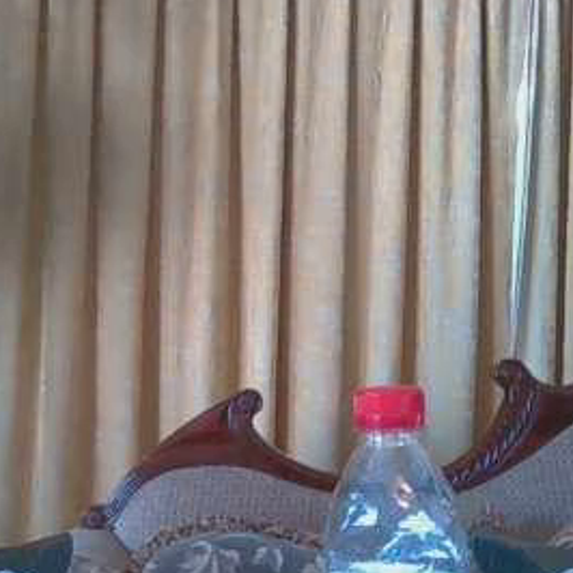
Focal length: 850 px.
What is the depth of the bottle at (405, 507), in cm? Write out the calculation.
Actual size ≈ 5.4 cm
Edges: (332, 507), (453, 507)
Apparent size = 453 - 332 = 121 px
Distance from the camera = focal length × actual size / apparent size = 850 × 5.4 / 121 = 37.9 cm
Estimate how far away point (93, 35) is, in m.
2.338
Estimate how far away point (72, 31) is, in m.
2.339
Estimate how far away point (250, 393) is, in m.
1.821
